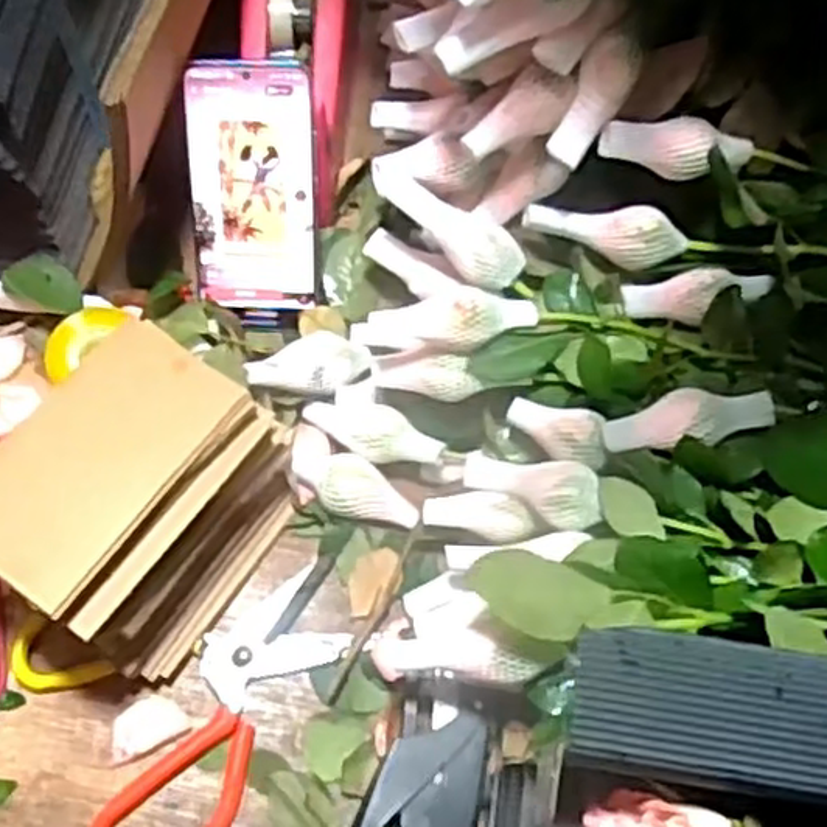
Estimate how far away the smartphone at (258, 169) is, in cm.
59.6
